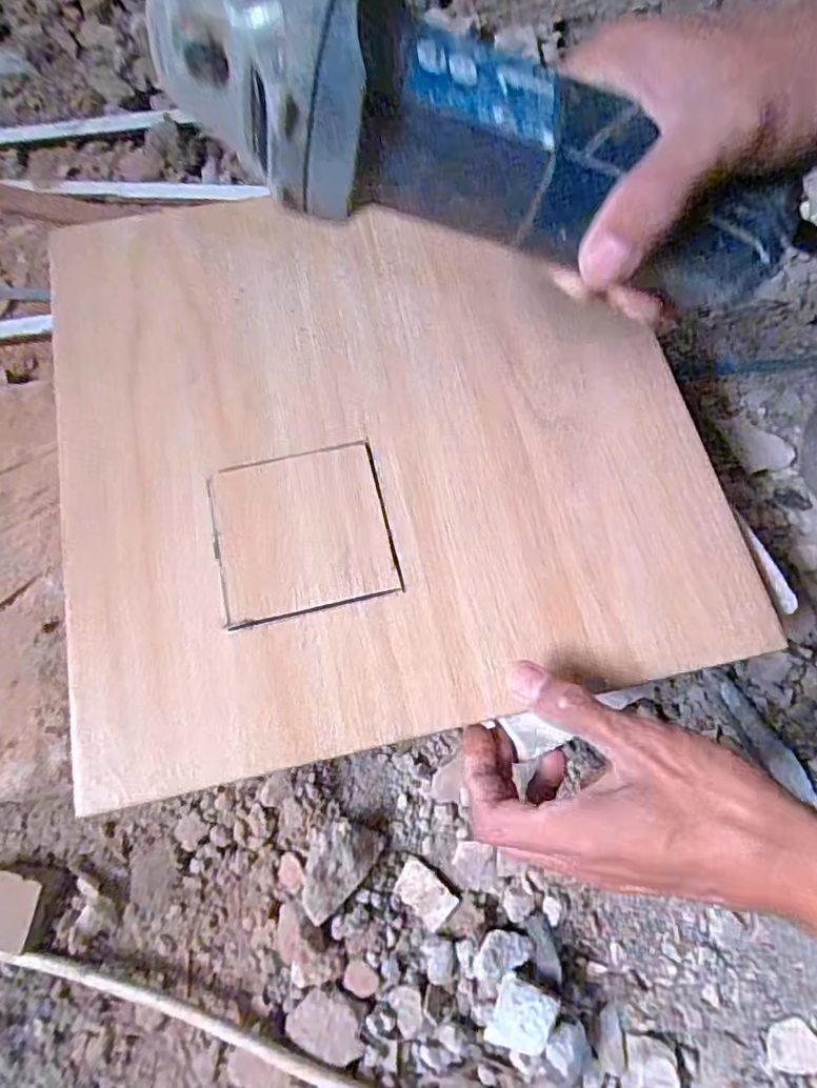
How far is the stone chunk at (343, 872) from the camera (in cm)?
37.3
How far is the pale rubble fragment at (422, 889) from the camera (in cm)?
38.4
